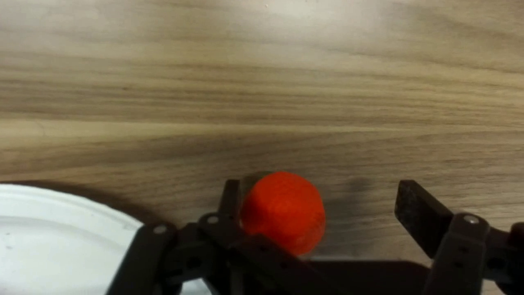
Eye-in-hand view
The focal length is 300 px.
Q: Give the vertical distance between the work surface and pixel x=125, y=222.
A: around 2.0 centimetres
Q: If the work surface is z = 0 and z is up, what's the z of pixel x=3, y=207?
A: around 2.1 centimetres
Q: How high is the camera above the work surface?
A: around 16.6 centimetres
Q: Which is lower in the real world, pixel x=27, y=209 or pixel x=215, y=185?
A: pixel x=215, y=185
